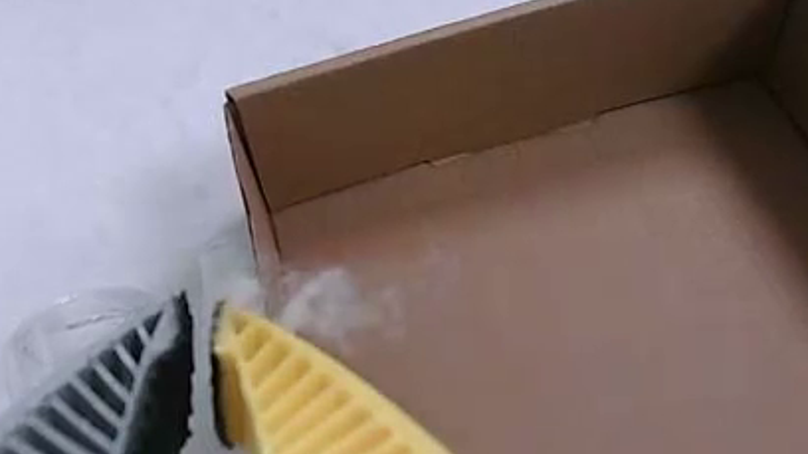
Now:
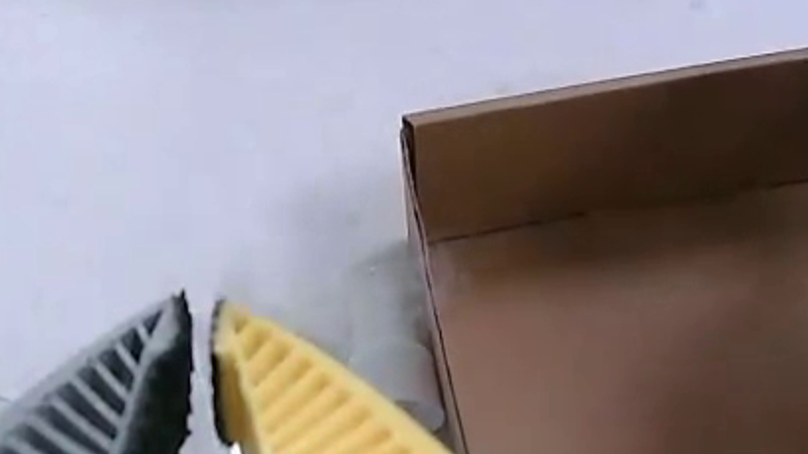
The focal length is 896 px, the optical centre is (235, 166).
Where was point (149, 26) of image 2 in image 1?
out of view
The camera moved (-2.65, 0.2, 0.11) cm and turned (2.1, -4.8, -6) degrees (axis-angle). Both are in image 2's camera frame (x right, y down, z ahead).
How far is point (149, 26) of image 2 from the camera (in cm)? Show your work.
In image 1: out of view, so can't triangulate
Depth ~ 37.0 cm
